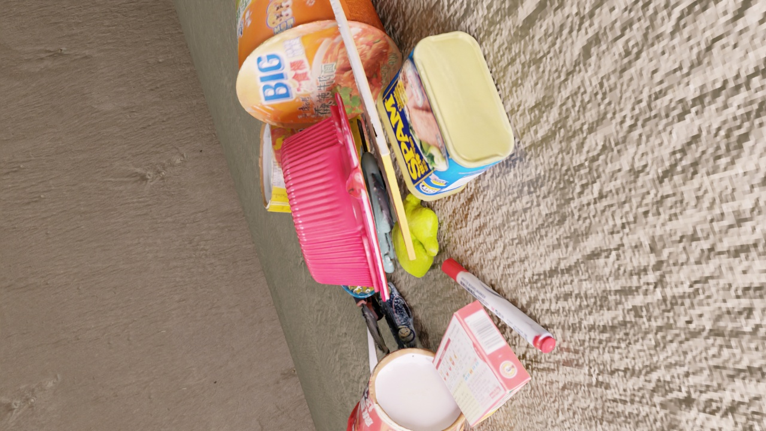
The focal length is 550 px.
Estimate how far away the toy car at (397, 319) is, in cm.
70.3
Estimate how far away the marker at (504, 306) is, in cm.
46.3
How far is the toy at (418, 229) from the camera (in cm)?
57.0
